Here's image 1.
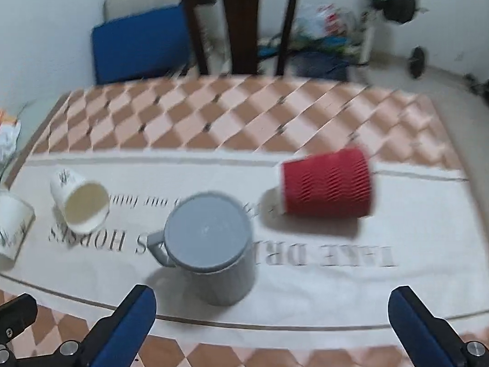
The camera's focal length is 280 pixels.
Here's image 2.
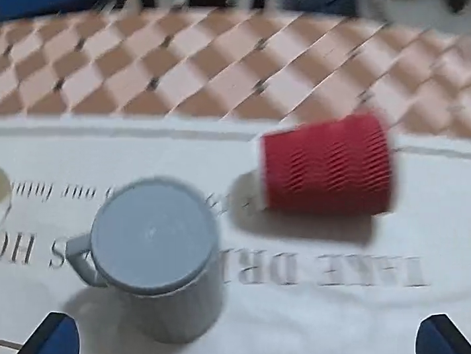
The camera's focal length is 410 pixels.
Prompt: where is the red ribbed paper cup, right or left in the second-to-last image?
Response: Right

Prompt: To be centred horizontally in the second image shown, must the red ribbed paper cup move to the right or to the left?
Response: Left

